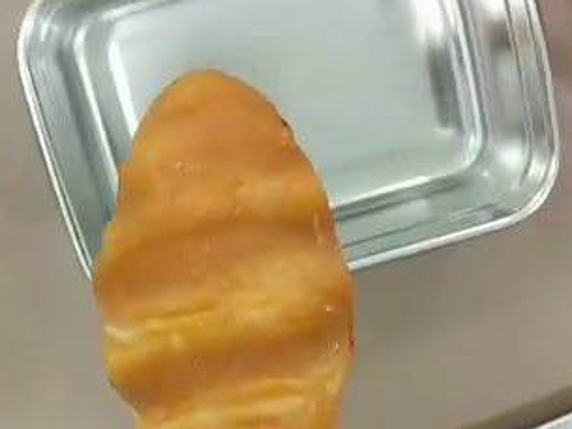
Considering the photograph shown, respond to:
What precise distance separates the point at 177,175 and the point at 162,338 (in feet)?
0.088

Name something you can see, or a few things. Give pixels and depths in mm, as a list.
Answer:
- bread (222, 296): 108 mm

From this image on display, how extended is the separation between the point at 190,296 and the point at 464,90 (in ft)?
0.710

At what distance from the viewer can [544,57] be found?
0.240m

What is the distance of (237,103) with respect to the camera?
0.369ft

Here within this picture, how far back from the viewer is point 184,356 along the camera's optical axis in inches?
4.23

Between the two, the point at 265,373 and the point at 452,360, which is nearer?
the point at 265,373

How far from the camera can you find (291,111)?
0.285 metres

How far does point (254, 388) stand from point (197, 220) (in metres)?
0.029

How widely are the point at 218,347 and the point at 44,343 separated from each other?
0.714 ft

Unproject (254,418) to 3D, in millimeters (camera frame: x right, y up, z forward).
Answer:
(-5, -33, 107)

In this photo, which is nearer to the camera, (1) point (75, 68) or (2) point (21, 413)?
(1) point (75, 68)

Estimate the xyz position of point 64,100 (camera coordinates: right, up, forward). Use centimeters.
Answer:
(-8.4, 4.5, 24.9)

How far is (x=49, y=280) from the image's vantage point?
0.951 feet

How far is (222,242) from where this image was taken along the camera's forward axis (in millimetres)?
109

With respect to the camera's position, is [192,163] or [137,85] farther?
[137,85]

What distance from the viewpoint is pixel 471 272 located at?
0.320 meters

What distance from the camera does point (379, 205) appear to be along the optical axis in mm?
291
